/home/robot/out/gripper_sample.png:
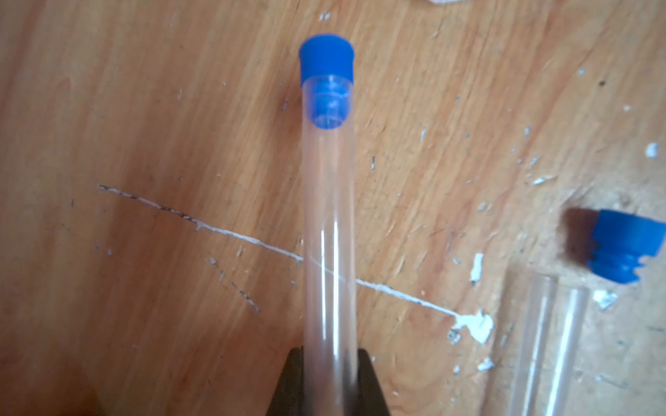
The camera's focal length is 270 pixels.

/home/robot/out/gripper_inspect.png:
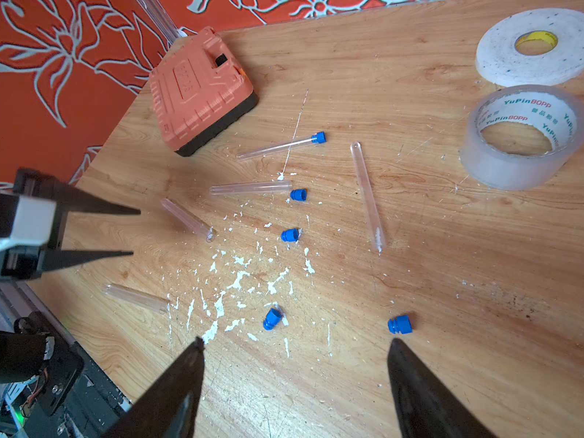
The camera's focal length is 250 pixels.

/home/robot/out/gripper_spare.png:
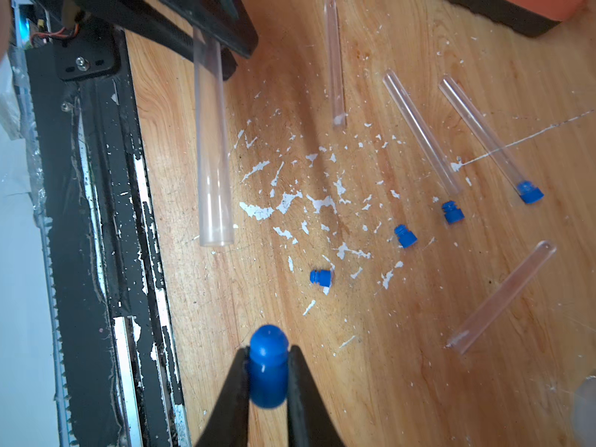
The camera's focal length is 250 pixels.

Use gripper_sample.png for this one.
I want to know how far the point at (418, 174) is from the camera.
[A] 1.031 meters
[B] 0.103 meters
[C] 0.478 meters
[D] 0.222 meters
[B]
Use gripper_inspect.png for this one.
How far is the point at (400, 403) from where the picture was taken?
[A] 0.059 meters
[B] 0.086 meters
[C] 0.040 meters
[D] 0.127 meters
[B]
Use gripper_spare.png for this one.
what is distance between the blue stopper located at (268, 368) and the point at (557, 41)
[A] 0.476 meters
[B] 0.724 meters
[A]
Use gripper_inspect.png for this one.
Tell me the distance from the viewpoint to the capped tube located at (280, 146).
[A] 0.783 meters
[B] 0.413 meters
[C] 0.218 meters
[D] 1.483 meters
[B]
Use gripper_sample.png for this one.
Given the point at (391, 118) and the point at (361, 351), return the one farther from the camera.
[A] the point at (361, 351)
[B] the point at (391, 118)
[B]
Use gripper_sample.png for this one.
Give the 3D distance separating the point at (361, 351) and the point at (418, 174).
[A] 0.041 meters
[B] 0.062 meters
[B]
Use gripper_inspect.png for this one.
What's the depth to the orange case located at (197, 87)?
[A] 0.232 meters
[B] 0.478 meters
[B]
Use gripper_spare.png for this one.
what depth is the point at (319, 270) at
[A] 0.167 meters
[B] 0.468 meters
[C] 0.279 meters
[C]
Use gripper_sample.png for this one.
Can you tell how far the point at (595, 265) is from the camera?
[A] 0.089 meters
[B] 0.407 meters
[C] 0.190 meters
[A]
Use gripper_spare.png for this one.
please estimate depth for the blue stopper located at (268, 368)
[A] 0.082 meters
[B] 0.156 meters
[A]
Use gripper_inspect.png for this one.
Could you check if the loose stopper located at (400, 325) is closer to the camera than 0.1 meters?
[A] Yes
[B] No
[B]
